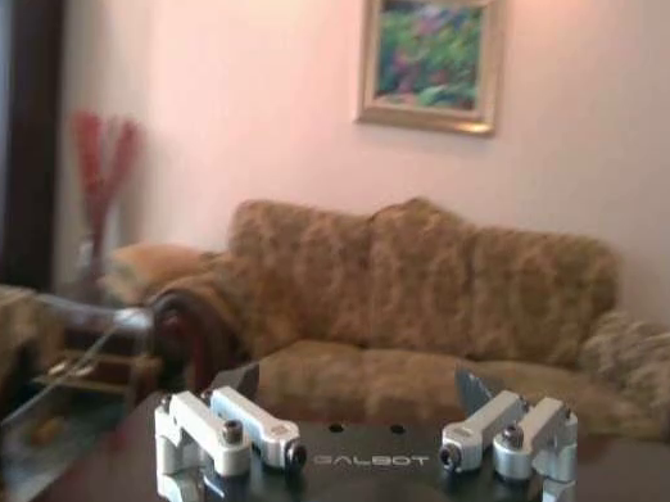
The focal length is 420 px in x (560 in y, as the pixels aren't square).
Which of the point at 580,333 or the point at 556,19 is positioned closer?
the point at 580,333

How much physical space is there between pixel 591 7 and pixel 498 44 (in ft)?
1.816

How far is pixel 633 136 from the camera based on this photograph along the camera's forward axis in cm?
237.9

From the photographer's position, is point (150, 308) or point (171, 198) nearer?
point (150, 308)

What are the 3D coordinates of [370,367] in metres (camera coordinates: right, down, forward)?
(0.143, 0.363, 1.751)

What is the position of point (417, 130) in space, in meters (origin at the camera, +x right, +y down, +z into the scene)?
(0.480, -0.534, 2.431)

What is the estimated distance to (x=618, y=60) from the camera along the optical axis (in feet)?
7.757

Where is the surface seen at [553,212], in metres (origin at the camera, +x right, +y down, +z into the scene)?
(1.268, -0.170, 2.409)

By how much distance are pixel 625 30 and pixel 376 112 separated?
1.475 metres

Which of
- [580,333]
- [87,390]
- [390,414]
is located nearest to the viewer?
[390,414]

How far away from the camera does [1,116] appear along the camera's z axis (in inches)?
81.02

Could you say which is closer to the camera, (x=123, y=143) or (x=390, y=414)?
(x=390, y=414)

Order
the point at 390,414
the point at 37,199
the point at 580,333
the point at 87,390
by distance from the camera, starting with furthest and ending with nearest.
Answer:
the point at 37,199
the point at 580,333
the point at 87,390
the point at 390,414

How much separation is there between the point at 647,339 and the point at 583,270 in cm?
43.3

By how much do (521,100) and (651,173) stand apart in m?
0.813

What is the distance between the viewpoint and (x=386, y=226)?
86.62 inches

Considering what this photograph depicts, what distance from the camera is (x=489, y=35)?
2.379 meters

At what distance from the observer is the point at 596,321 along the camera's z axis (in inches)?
81.13

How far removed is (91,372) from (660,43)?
3.198 m

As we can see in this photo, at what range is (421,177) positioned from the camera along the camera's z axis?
2.432m

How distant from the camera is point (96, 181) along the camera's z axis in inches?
91.40

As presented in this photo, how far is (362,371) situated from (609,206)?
68.17 inches

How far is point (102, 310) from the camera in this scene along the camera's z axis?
1853mm
